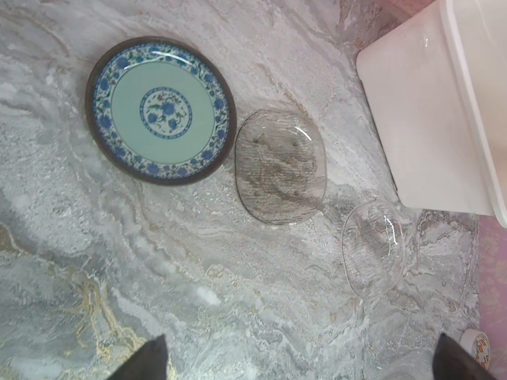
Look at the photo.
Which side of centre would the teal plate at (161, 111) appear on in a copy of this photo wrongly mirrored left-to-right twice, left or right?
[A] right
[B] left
B

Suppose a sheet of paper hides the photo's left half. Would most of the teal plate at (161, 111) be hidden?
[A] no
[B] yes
B

